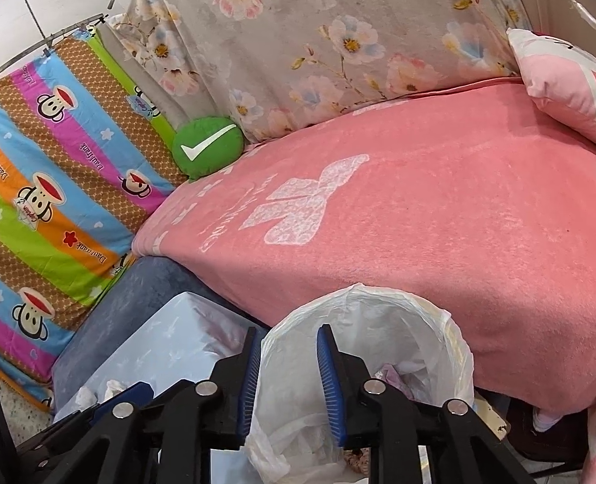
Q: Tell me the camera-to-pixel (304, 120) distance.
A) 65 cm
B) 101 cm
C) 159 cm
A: B
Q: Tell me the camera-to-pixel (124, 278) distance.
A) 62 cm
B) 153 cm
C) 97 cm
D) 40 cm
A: C
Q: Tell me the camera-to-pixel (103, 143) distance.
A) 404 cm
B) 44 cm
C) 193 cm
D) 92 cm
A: D
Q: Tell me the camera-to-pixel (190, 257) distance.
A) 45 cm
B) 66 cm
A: B
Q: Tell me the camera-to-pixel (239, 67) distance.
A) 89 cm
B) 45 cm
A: A
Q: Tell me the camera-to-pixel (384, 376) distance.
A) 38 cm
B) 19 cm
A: A
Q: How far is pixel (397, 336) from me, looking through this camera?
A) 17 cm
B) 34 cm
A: B
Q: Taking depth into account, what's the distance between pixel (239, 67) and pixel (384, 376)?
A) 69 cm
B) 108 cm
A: B
